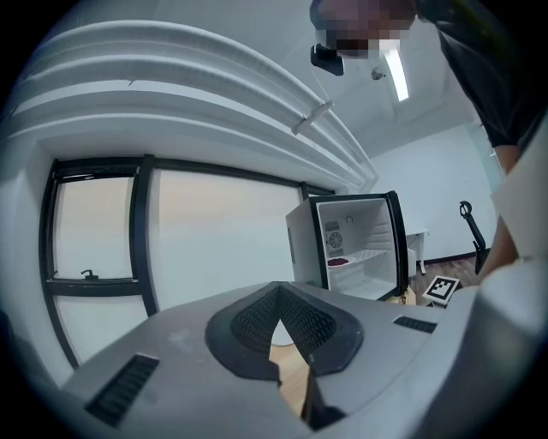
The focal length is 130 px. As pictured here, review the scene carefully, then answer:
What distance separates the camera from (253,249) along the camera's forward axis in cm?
111.4

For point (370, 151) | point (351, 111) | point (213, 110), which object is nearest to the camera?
point (213, 110)

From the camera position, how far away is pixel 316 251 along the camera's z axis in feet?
1.32

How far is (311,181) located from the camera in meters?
1.68

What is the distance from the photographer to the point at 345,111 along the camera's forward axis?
1.78 meters

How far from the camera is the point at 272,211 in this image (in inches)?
52.53

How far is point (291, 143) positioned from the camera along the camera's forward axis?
46.94 inches

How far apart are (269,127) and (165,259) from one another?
1.28 metres

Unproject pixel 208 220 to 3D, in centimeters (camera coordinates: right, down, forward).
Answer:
(-52.4, 1.3, 93.9)

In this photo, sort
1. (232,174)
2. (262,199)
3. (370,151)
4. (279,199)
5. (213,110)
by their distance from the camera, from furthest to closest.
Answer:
(370,151)
(279,199)
(262,199)
(232,174)
(213,110)

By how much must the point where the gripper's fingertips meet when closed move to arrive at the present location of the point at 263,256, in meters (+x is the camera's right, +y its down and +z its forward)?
(-0.123, 0.291, 1.041)

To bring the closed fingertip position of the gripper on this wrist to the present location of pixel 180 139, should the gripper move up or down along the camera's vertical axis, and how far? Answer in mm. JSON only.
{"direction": "up", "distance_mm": 572}

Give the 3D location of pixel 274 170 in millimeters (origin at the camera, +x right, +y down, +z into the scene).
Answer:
(-15, -503, 1281)

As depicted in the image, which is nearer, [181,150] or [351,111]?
[181,150]

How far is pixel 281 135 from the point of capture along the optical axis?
106.3 cm

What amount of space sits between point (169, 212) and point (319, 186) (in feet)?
6.15

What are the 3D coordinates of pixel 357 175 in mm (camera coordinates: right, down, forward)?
(1527, -821, 2125)

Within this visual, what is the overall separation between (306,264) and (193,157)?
1070 millimetres

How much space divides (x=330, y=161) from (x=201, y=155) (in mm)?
1526

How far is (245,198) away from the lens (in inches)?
46.24

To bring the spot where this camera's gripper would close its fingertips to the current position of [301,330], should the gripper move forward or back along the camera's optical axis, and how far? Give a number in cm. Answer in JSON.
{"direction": "back", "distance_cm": 3.4}

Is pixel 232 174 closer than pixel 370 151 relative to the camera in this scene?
Yes

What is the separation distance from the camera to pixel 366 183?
99.83 inches

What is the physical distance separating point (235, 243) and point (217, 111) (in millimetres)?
1017

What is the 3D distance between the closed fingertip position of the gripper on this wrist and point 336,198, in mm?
408

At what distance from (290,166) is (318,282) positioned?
1.15m

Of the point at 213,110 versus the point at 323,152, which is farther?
the point at 323,152
